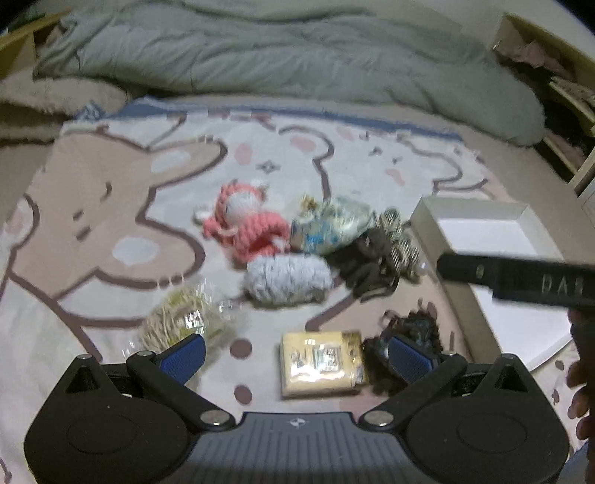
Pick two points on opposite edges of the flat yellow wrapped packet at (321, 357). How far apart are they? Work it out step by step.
Actual size: about 5.6 cm
Edge pixels: (319, 331), (325, 395)
Size in pixels = sqrt((325 - 319)^2 + (395 - 331)^2) = 64 px
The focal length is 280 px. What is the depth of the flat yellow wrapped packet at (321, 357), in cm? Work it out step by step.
Distance from the camera = focal length * actual size / size in pixels = 280 * 5.6 / 64 = 24.5 cm
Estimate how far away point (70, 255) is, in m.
0.258
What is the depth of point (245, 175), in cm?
37.2
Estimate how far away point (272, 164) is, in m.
0.394
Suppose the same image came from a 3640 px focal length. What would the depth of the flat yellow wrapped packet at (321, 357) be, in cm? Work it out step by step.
Distance from the camera = focal length * actual size / size in pixels = 3640 * 5.6 / 64 = 318.5 cm
